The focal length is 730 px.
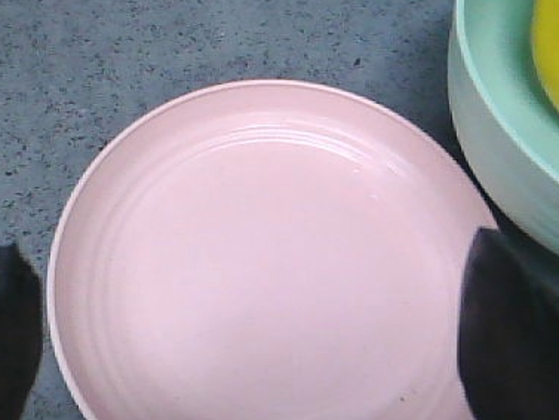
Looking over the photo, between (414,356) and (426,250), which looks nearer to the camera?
(414,356)

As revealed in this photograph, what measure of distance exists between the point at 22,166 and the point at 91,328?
96 mm

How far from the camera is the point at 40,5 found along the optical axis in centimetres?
40.0

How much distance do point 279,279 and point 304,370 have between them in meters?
0.042

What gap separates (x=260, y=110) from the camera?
35.7 cm

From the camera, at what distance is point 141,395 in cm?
29.7

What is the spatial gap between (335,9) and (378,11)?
0.084 feet

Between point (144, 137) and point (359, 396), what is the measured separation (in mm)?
149

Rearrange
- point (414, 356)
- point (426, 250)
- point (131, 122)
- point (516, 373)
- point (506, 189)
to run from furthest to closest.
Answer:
point (131, 122), point (426, 250), point (414, 356), point (506, 189), point (516, 373)

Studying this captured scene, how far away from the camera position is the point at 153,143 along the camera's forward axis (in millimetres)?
341

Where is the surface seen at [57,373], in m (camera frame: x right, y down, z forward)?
(-0.091, 0.066, 0.305)

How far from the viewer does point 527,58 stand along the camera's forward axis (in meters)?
0.379

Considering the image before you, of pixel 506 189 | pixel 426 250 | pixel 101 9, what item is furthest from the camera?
pixel 101 9

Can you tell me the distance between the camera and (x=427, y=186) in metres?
0.347

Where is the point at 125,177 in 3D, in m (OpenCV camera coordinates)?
(-0.071, -0.015, 0.334)

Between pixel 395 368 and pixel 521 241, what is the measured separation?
0.300 ft

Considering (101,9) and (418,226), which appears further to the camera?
(101,9)

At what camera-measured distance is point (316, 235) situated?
34.4 cm

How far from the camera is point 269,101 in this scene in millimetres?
356

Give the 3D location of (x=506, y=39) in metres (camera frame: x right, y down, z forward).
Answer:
(0.117, -0.088, 0.371)

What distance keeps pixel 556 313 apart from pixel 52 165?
0.982 feet

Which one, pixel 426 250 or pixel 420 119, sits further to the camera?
pixel 420 119

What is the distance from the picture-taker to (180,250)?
13.12 inches
